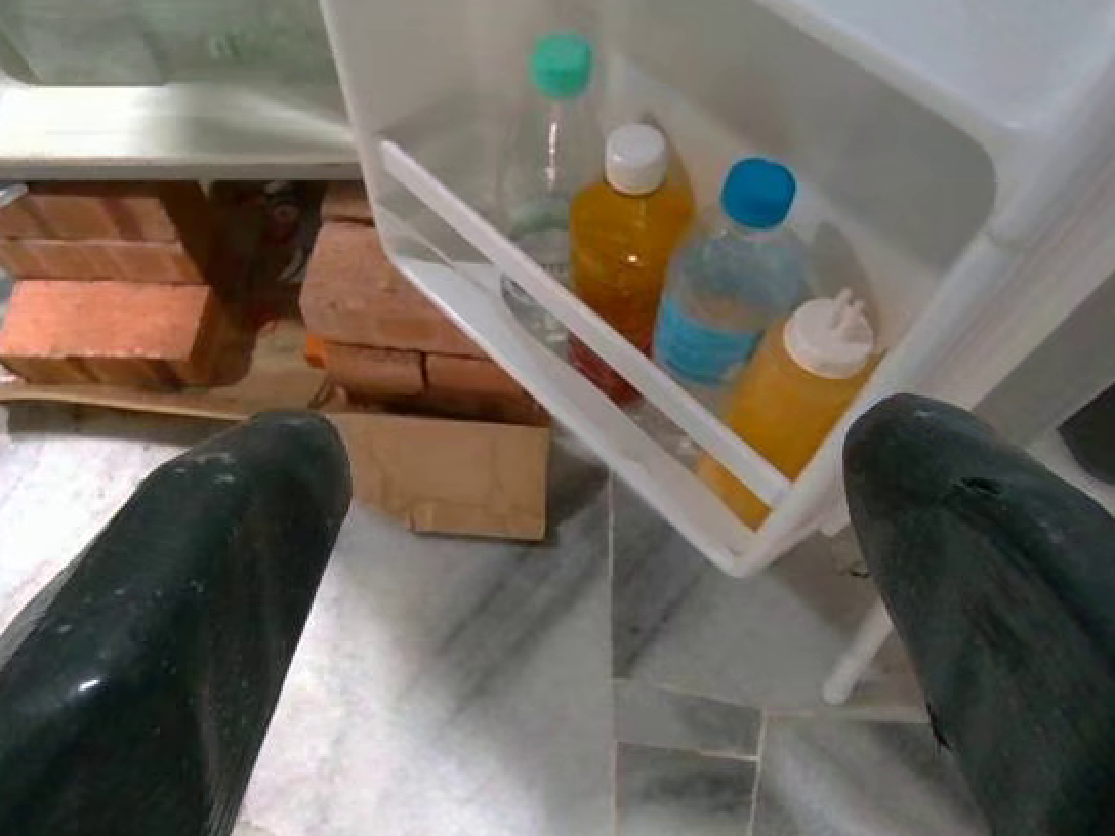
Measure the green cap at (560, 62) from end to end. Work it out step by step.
Real size ≈ 3.1 cm
Endpoints: (560, 33), (560, 99)
Size in pixels = 99 − 33 = 66 px
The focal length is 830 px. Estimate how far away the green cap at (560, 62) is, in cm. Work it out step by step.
Depth = focal length × real size ÷ size in pixels = 830 × 3.1 ÷ 66 = 39.0 cm
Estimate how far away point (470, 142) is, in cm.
51.0
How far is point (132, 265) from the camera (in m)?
0.84
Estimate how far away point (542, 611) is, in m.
0.78
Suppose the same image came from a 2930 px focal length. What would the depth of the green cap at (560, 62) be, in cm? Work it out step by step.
Depth = focal length × real size ÷ size in pixels = 2930 × 3.1 ÷ 66 = 137.6 cm
